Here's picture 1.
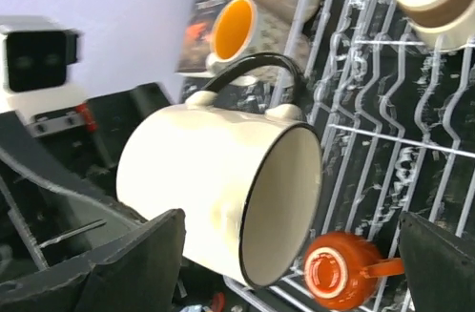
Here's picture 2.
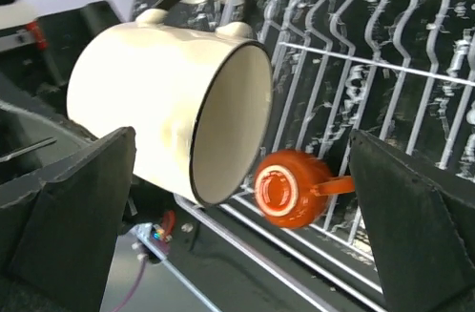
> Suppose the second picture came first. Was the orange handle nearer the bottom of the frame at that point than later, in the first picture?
no
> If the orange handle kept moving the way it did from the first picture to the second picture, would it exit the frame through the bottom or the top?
the top
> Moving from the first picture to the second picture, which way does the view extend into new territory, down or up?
down
